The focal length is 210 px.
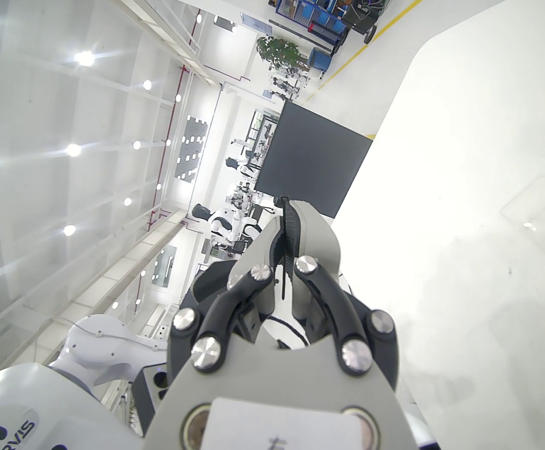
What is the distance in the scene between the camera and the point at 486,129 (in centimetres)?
27.8

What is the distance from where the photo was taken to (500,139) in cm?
25.7

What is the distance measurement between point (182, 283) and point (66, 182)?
4094 millimetres

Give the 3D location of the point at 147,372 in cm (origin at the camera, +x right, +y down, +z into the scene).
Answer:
(-13.0, 15.3, 18.5)

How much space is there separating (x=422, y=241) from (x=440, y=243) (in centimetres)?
3.0

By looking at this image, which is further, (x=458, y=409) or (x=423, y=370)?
(x=423, y=370)

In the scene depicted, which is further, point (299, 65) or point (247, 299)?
point (299, 65)

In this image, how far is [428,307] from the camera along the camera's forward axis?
0.916ft

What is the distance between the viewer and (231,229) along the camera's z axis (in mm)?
3130

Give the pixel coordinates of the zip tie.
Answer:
(283, 280)

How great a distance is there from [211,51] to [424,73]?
24.446 ft

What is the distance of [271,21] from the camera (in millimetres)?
4406

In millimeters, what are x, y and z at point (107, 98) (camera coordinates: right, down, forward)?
(-3624, -2442, 3968)

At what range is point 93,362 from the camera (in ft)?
1.19

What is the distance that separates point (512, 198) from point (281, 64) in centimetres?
632.7

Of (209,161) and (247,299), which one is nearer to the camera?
(247,299)

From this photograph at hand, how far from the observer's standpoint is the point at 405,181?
0.40m

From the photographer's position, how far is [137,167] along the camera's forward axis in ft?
17.71
